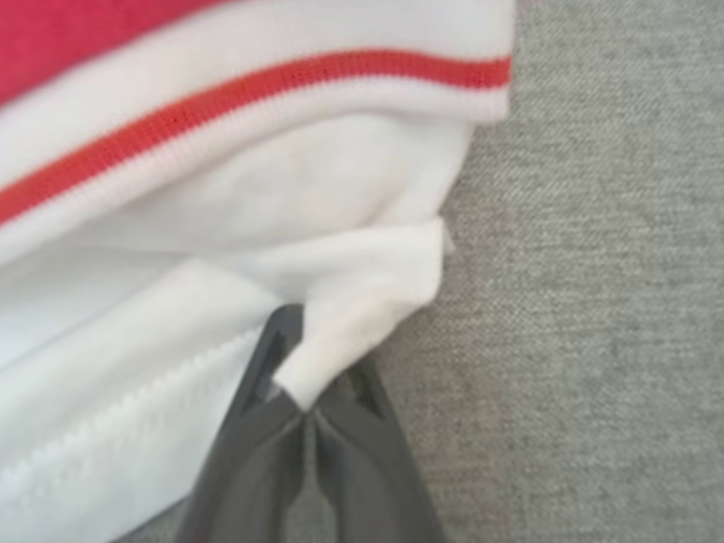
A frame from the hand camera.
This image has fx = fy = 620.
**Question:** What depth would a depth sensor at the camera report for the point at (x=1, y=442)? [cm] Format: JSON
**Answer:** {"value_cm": 9.0}

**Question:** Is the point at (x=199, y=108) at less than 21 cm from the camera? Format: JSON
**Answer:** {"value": true}

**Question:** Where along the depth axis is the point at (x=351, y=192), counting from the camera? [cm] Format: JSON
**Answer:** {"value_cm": 9.5}

